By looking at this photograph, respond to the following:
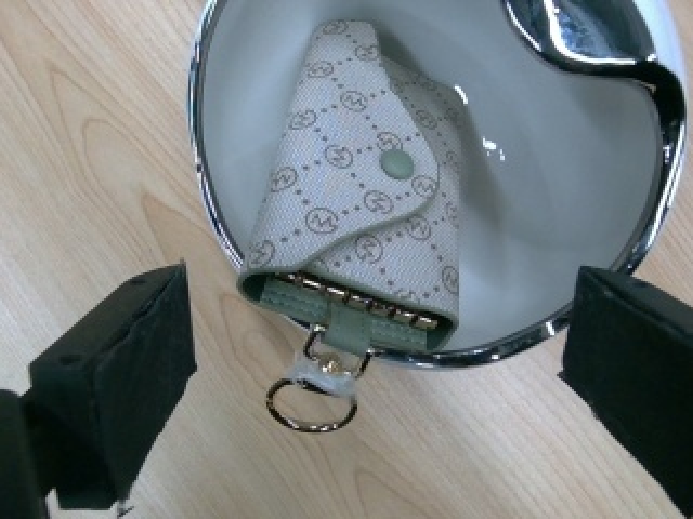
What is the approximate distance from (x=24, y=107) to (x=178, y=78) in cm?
7.0

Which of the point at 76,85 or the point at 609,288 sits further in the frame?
the point at 76,85

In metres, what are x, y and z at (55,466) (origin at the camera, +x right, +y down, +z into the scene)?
(-0.041, 0.029, 0.065)

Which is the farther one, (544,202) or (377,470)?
(377,470)

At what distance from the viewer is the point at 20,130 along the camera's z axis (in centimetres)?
20.6

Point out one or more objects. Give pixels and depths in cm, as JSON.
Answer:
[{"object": "white bowl", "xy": [572, 184], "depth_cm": 13.9}, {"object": "beige patterned key case", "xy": [356, 204], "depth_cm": 12.9}]

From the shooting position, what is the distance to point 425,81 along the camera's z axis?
18.0cm

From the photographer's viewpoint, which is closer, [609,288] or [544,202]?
[609,288]

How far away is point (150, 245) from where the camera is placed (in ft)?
0.682

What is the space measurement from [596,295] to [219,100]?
4.62 inches

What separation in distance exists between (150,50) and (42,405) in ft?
0.627

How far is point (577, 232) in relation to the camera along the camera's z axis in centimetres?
13.4

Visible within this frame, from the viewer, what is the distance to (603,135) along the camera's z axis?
0.127m

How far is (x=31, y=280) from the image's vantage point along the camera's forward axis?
0.204 meters

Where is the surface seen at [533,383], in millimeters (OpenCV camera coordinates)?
(84, 56, 213)

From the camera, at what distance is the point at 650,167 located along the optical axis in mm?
112

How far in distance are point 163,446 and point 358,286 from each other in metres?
0.137

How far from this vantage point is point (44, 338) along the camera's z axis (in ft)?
0.665
